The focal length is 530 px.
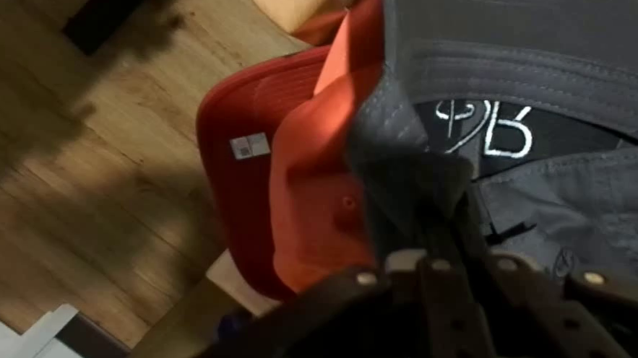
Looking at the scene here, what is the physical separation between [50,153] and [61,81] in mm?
170

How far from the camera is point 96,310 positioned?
134.7 centimetres

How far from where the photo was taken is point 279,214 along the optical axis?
294 millimetres

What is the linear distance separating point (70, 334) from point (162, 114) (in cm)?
57.7

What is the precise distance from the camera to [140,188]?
49.16 inches

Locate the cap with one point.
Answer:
[601,211]

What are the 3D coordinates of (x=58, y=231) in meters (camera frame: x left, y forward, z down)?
(0.620, 1.298, 0.126)

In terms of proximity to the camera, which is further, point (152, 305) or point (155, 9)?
point (152, 305)

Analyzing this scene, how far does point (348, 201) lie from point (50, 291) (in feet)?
4.22

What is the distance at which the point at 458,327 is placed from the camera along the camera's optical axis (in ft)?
0.31

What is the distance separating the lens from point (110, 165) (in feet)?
4.07

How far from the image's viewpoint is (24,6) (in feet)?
3.79

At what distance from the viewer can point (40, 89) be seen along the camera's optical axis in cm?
120.6

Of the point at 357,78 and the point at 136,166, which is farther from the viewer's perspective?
the point at 136,166

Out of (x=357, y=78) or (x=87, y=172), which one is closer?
(x=357, y=78)

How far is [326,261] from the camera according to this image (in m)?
0.29

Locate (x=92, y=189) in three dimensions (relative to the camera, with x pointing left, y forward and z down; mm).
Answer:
(526, 1262, 25)
